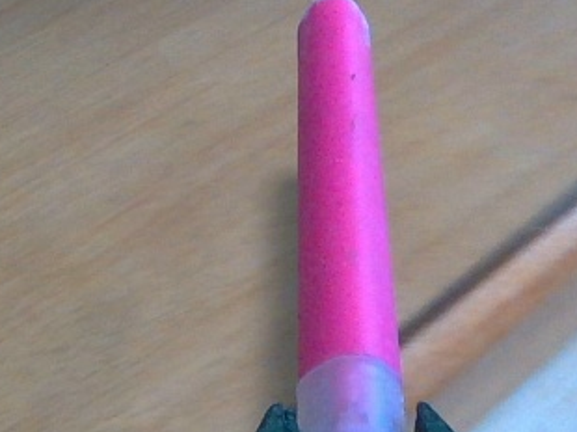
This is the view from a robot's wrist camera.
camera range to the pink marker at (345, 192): 13.7 cm.
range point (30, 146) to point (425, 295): 15.3 cm.
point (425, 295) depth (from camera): 18.6 cm.
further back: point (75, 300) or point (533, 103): Point (533, 103).
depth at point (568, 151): 21.8 cm.
